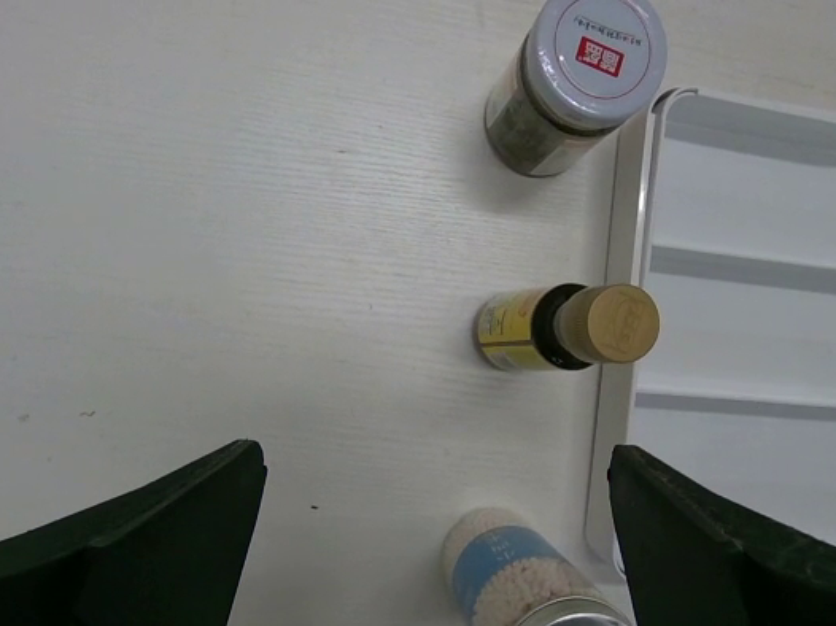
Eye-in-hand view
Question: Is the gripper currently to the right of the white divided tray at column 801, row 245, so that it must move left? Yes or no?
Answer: no

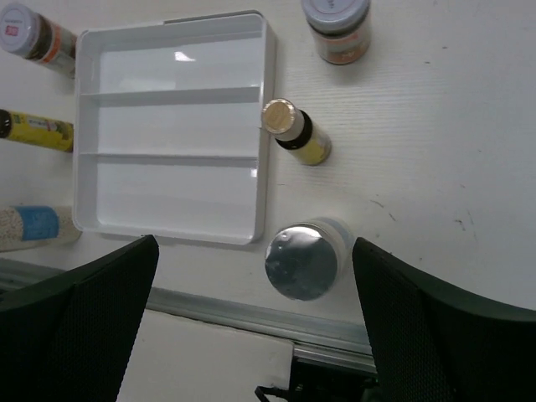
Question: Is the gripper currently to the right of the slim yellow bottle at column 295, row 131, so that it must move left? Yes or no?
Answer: no

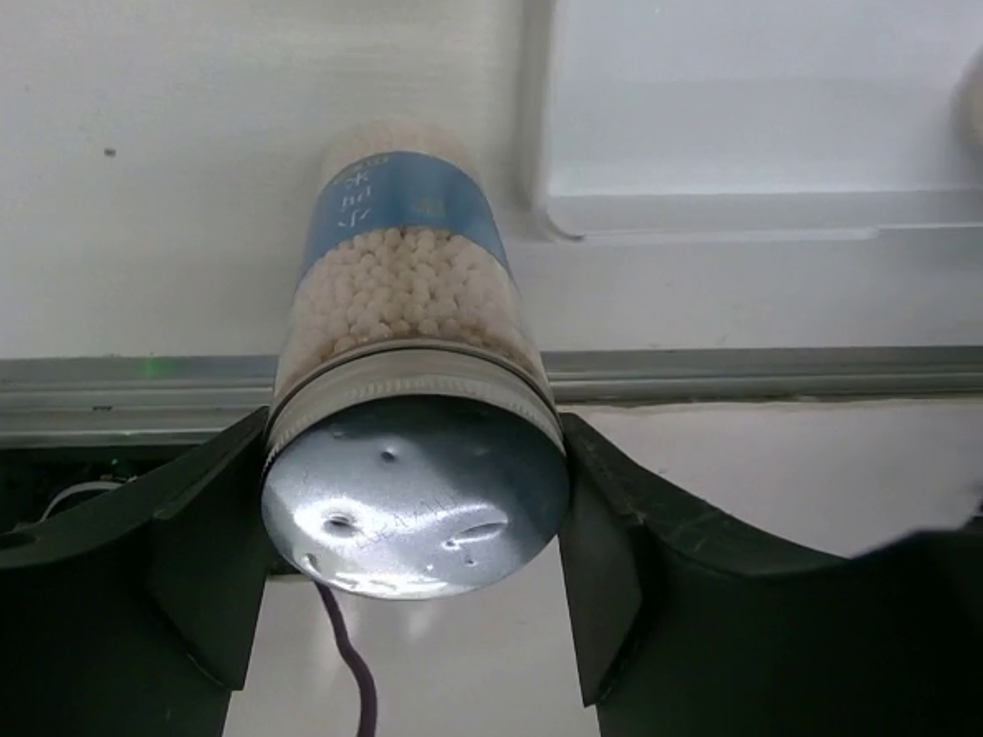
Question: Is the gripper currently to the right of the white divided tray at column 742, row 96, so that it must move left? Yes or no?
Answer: no

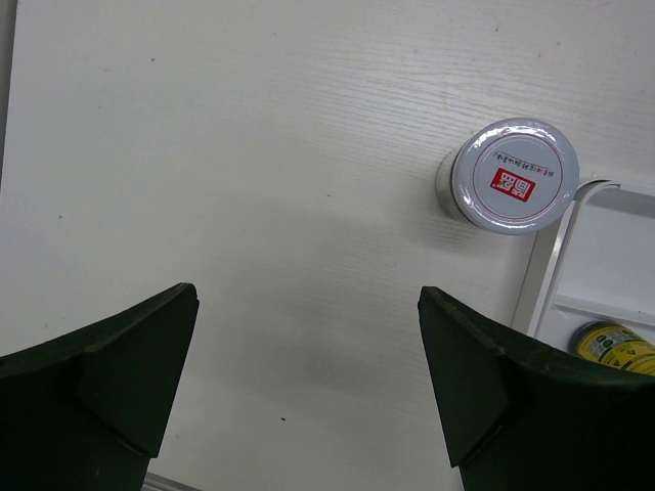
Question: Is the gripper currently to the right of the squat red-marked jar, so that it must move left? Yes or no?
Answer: no

